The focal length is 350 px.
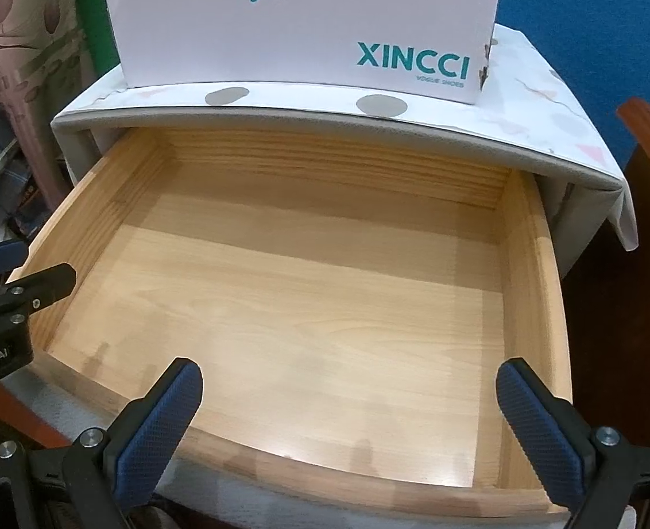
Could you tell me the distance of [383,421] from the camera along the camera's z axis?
0.20m

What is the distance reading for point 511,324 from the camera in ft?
0.73

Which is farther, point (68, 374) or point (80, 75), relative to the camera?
point (80, 75)

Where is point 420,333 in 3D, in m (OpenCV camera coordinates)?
(0.066, 0.048, 0.241)

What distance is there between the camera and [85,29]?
0.48 metres

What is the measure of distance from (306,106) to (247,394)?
0.18 meters

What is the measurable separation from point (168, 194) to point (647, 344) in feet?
1.47

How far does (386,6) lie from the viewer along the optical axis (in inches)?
6.17

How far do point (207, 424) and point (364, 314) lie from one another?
0.13 meters

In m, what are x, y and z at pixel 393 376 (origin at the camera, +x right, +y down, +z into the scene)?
(0.044, 0.074, 0.223)

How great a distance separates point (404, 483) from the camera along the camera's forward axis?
0.13 m

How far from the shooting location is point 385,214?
1.020 feet

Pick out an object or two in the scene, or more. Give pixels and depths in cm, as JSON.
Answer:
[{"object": "wooden drawer", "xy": [545, 271], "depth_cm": 18.9}, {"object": "white XINCCI shoe box", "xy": [294, 24], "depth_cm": 17.8}, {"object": "patterned cloth", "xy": [552, 98], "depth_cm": 21.0}]

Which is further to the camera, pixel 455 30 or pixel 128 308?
pixel 128 308

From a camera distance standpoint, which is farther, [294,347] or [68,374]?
[294,347]

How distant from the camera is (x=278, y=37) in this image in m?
0.19

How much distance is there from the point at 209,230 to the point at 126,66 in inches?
6.45

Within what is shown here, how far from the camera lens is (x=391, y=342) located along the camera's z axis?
0.24 metres
